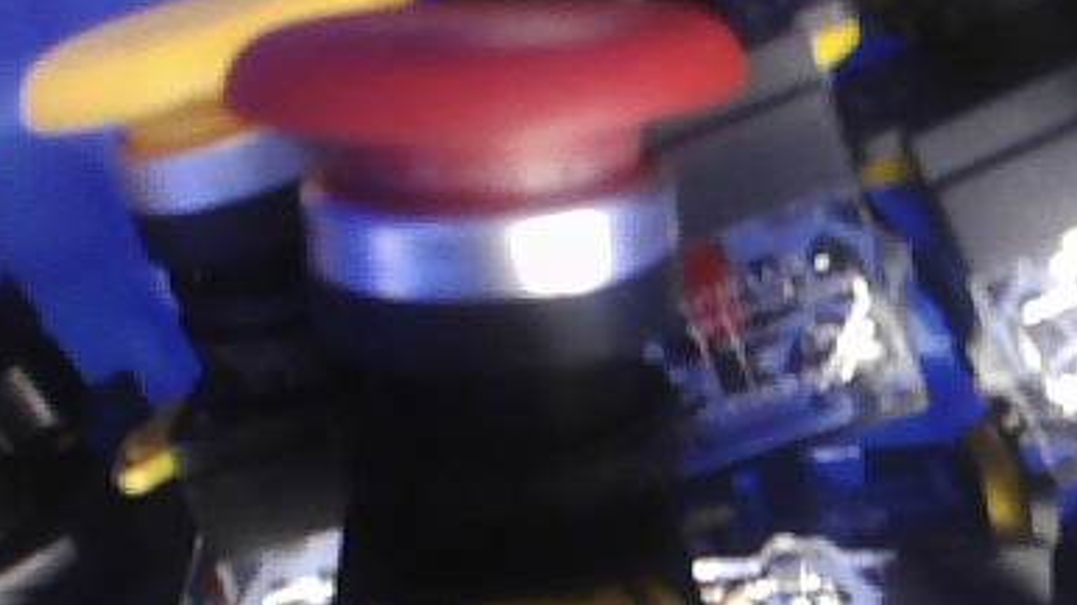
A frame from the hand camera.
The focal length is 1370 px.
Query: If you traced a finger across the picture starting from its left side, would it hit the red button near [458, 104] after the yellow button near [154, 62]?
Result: yes
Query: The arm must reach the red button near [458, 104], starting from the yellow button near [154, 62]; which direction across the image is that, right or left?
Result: right
